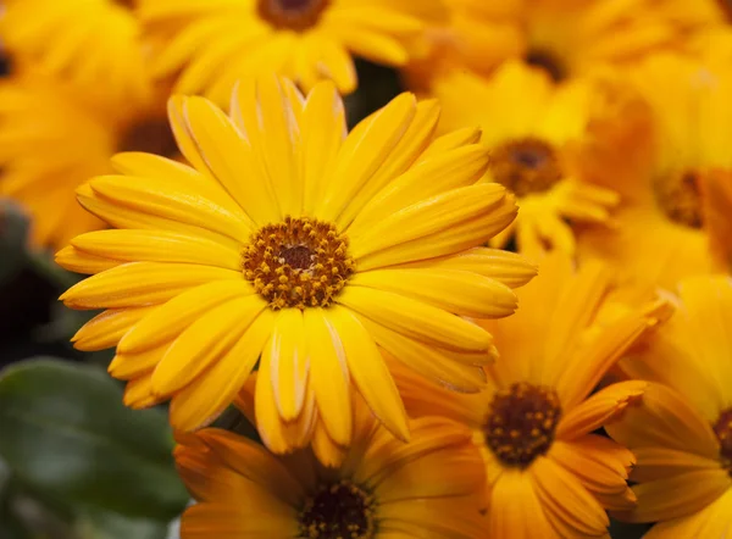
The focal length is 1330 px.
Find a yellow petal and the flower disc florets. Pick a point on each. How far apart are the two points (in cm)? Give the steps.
Yellow petal: pixel (140, 284), depth ≈ 18.4 cm
Flower disc florets: pixel (298, 262), depth ≈ 20.5 cm
Offset across the image ≈ 2.1 cm
Depth offset = 20.5 - 18.4 = 2.1 cm
Straight-line distance = √(offset across the image² + depth offset²) = √(2.1² + 2.1²) = 3.0 cm
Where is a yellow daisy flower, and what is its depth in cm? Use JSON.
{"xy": [295, 256], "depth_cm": 20.6}
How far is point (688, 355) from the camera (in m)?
0.211
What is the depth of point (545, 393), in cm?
21.0
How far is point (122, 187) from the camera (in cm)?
19.1
